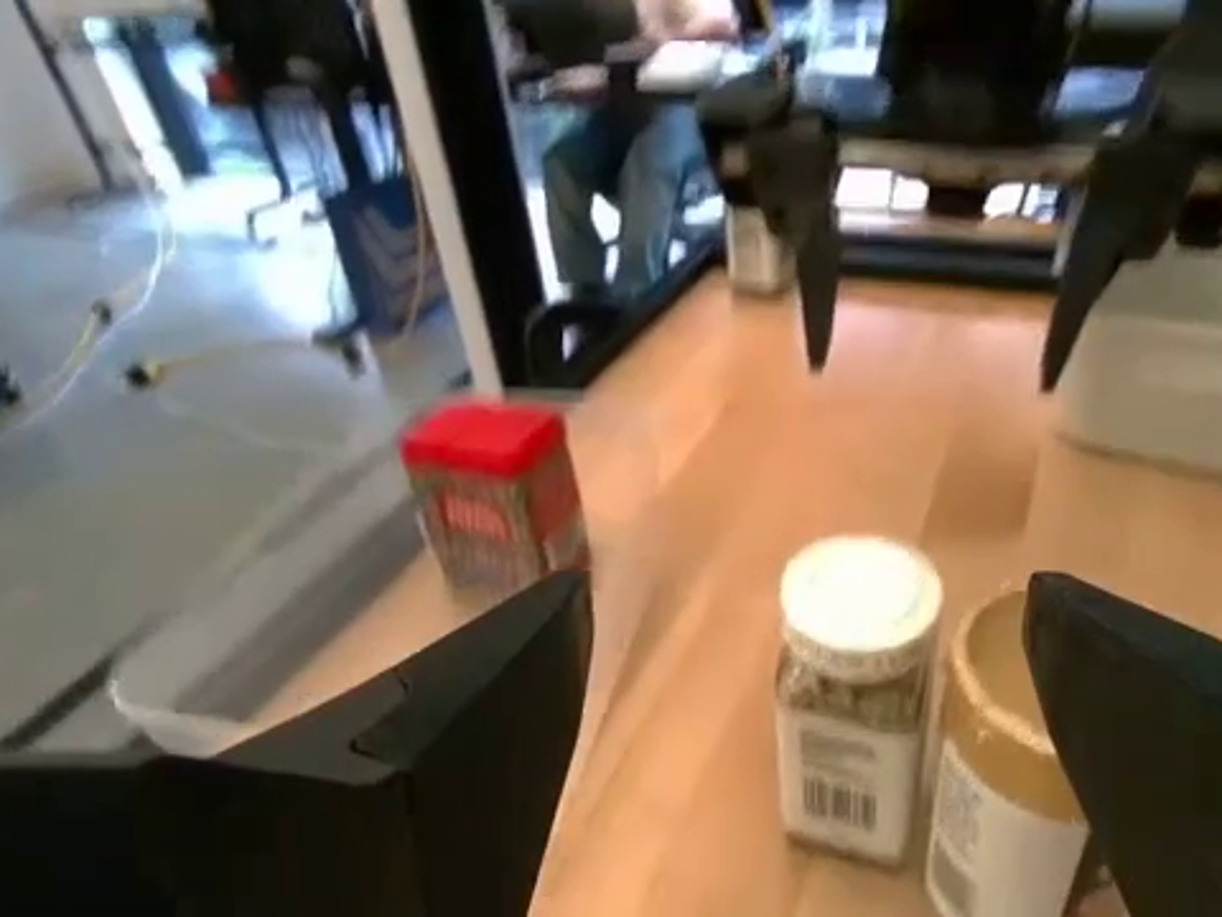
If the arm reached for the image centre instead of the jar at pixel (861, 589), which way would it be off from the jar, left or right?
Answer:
Left.
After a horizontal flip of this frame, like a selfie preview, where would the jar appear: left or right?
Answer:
Left.
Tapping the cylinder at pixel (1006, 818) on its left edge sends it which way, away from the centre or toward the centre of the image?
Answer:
Away from the centre.
